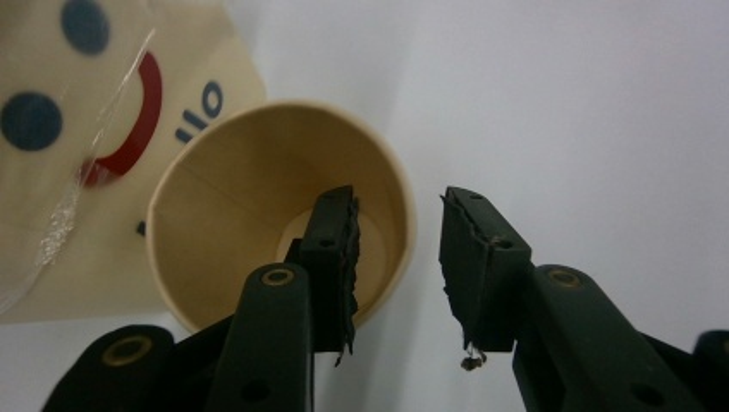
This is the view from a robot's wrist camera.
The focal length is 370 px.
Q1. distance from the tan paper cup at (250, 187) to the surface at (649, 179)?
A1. It comes to 7.0 inches.

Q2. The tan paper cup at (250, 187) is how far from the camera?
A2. I'd estimate 5.5 inches.

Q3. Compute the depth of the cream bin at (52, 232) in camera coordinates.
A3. Looks like 3.8 inches.

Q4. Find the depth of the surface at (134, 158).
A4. About 4.6 inches.

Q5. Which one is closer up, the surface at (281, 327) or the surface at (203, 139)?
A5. Pretty sure it's the surface at (281, 327).

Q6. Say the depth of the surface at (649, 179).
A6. Estimated at 6.8 inches.

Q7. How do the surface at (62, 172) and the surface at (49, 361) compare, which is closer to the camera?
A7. The surface at (62, 172), by the look of it.

